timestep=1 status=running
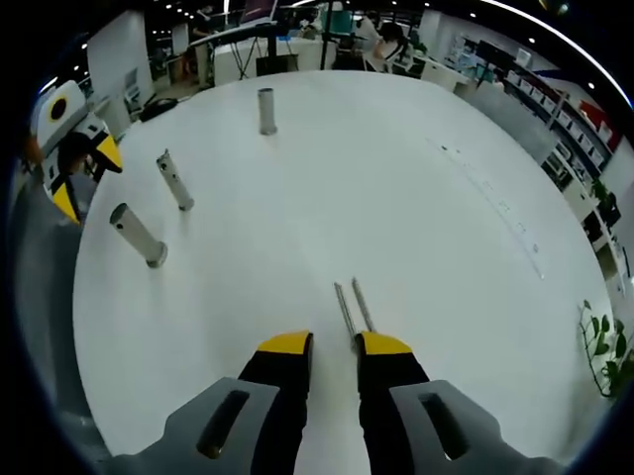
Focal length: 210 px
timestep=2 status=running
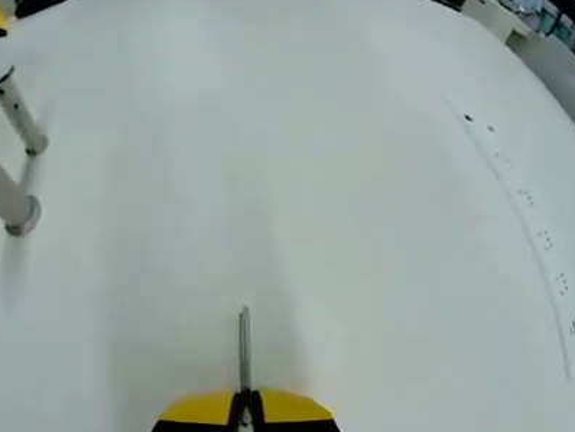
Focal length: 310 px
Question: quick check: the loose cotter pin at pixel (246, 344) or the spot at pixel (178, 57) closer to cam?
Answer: loose cotter pin at pixel (246, 344)

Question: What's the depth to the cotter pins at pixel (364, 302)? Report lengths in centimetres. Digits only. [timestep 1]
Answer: 14.5

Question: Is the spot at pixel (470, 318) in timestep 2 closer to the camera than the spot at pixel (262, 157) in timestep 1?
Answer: Yep

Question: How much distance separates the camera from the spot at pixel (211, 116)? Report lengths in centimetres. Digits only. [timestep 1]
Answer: 28.4

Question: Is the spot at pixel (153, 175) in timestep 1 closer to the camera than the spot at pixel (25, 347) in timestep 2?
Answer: Nope

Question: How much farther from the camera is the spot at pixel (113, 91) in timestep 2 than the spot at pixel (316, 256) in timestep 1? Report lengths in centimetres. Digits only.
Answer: 2.9

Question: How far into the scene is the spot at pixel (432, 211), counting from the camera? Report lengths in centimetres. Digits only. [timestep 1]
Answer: 20.3

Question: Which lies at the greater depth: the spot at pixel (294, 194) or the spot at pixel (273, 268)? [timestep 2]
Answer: spot at pixel (294, 194)

